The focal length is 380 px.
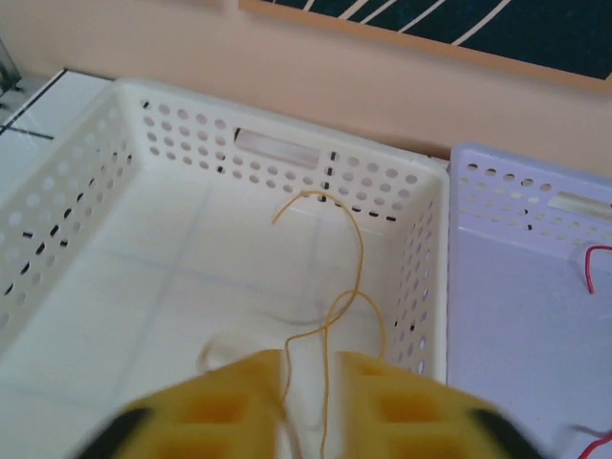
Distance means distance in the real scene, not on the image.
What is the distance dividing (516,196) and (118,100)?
321 millimetres

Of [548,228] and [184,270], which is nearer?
[184,270]

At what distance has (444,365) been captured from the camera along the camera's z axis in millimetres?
185

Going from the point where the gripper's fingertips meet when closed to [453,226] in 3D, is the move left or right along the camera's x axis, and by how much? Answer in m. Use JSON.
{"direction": "right", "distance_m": 0.094}

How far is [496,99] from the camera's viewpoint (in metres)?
0.345

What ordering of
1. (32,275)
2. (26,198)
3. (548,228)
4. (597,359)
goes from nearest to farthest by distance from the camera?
(26,198)
(32,275)
(597,359)
(548,228)

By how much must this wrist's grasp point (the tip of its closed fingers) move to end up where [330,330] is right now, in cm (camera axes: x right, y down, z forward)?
(1.7, 3.6, 17.7)

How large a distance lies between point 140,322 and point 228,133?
15.0cm

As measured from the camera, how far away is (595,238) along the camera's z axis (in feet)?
1.037

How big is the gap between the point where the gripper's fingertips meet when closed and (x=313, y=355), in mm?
172

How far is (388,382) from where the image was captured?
74 millimetres

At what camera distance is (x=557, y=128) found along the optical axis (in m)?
0.356

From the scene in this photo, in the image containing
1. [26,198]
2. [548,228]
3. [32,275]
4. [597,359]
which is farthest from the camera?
[548,228]

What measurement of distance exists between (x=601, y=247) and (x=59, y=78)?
53.8 centimetres

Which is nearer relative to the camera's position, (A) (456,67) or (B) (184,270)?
(B) (184,270)

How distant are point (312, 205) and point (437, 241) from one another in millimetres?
118

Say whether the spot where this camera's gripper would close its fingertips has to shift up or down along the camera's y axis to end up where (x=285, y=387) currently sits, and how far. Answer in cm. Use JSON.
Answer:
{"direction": "down", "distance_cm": 6.5}

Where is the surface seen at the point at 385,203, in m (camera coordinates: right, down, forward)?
(0.065, -0.023, 0.300)

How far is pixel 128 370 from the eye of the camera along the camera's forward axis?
0.777 feet

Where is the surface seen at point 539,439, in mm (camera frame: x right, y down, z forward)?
(155, 137, 246)

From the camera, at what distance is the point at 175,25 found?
1.127ft

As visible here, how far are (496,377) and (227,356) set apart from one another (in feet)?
0.623

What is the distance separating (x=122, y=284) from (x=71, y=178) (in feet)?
0.264

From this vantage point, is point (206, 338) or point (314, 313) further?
point (314, 313)

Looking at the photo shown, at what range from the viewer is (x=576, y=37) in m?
0.294

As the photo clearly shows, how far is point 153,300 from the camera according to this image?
266mm

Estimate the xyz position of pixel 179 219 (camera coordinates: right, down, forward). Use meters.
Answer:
(-0.102, -0.010, 0.308)
